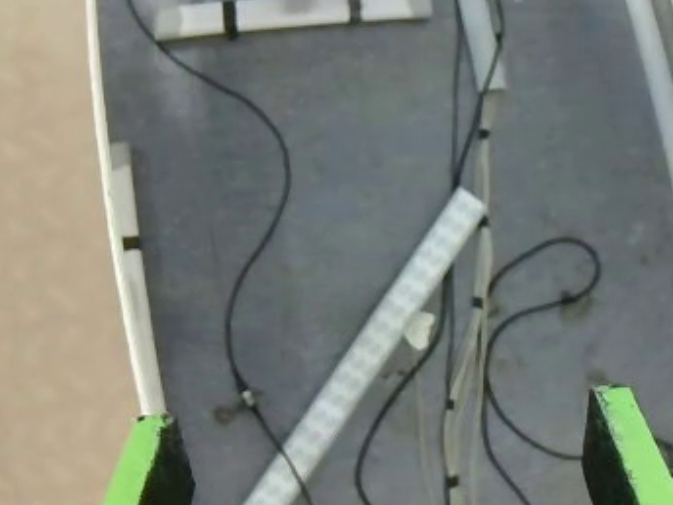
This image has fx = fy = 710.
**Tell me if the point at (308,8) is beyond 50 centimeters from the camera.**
Yes.

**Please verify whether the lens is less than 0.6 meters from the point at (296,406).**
No.

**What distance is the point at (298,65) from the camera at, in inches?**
Looks like 49 inches.

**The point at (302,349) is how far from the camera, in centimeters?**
Looks like 119 centimeters.

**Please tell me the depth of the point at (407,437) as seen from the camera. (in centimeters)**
Looks like 118 centimeters.

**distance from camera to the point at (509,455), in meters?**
It's 1.20 meters away.

